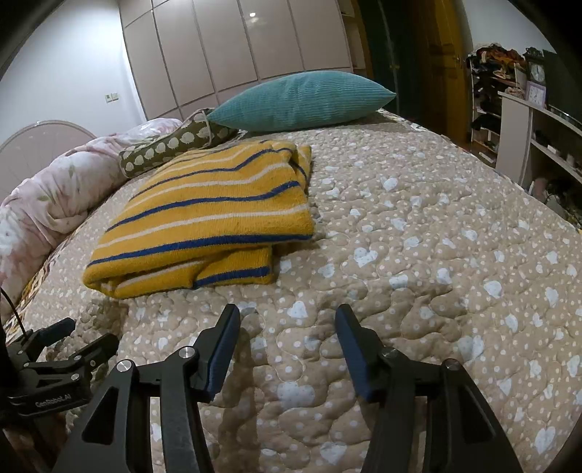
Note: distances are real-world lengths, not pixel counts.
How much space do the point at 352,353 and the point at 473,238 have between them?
0.139 meters

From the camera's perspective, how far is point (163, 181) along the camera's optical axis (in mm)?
192

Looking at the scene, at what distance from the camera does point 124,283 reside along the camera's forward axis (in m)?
0.159

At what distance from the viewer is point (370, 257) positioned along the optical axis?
0.145 meters

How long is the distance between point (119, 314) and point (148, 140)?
724mm

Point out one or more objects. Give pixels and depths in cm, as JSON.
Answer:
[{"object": "pillow", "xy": [298, 100], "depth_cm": 40.5}]

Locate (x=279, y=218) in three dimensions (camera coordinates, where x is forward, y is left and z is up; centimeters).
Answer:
(14.4, 0.5, 2.0)

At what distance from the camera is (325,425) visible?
77 millimetres

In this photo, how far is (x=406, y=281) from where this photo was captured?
12.3 cm

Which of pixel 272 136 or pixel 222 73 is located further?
pixel 222 73

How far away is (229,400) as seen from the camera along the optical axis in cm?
9.5

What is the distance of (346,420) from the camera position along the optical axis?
7.7 cm

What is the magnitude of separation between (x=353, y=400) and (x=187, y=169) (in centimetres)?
22.9

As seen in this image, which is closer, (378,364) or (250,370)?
(378,364)

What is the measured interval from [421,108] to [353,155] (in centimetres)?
310.2

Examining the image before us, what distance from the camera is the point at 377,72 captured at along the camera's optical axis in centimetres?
194.4

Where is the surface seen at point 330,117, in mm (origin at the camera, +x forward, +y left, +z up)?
(420, -95, 290)

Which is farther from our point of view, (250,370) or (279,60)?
(279,60)
